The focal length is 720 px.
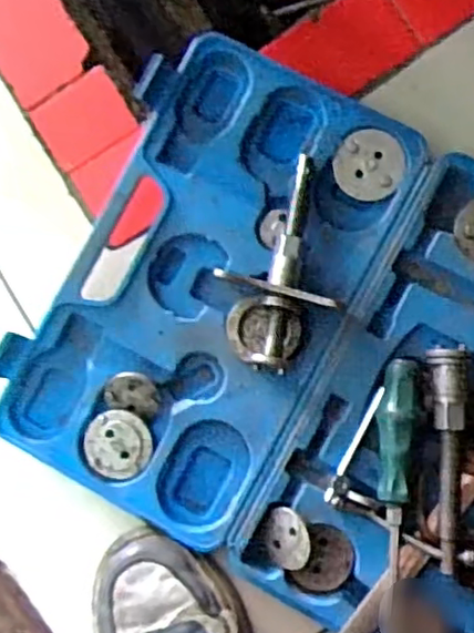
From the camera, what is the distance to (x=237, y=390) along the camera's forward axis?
0.529 metres

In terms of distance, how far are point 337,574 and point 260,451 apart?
0.104m

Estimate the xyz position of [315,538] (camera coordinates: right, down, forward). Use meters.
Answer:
(0.056, 0.158, 0.511)

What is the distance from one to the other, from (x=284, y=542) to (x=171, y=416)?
121mm

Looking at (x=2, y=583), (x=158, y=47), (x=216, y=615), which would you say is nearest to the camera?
(x=216, y=615)

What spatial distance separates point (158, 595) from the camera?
49.0 centimetres

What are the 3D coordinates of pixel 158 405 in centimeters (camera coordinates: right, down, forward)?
(-5.7, 6.5, 53.4)

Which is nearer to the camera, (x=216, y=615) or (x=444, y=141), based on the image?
(x=216, y=615)

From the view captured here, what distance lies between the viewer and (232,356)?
52.7cm

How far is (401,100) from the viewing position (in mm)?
559

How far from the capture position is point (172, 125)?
0.547m

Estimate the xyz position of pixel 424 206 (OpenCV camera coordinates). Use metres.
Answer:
(0.138, -0.081, 0.520)

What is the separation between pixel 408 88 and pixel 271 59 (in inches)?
4.31

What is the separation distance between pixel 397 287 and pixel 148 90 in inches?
9.19

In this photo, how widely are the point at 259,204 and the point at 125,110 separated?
13.6 centimetres

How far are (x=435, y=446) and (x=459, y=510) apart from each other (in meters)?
0.045

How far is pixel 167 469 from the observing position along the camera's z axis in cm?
52.9

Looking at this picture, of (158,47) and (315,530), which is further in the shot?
(158,47)

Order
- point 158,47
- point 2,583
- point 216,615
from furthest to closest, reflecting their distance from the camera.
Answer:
1. point 158,47
2. point 2,583
3. point 216,615

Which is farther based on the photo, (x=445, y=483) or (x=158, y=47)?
(x=158, y=47)

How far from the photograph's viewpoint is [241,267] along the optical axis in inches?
21.02

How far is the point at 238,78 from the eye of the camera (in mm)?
546

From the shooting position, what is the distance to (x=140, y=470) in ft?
1.743
